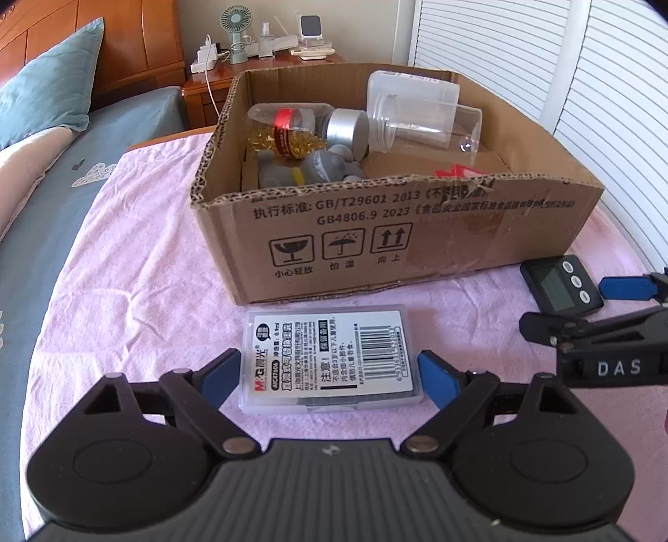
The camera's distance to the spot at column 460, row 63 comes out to 72.2 cm.
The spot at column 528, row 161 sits 21.9 cm from the camera.
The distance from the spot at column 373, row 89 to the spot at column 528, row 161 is 15.3 cm.
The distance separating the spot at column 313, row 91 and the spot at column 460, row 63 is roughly 75.5 cm.
